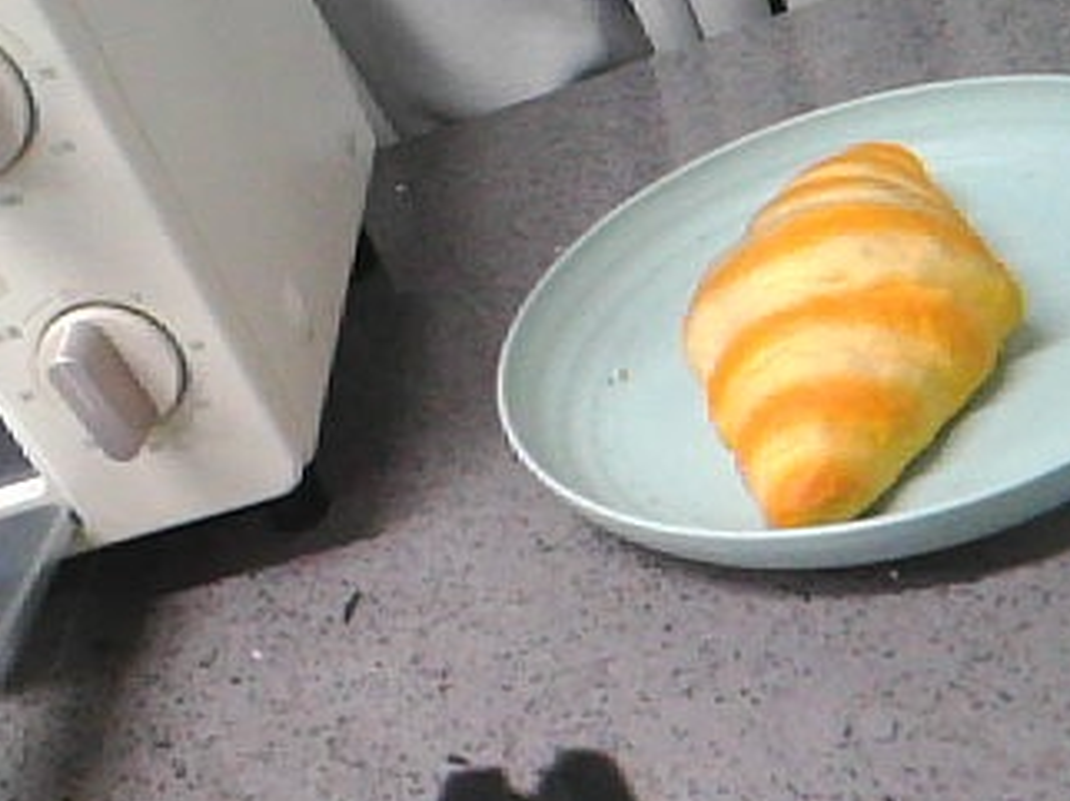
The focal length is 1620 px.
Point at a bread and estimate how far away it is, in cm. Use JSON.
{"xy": [855, 317], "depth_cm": 38.0}
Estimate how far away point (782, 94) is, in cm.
57.8
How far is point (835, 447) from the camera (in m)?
0.368
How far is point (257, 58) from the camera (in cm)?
47.6
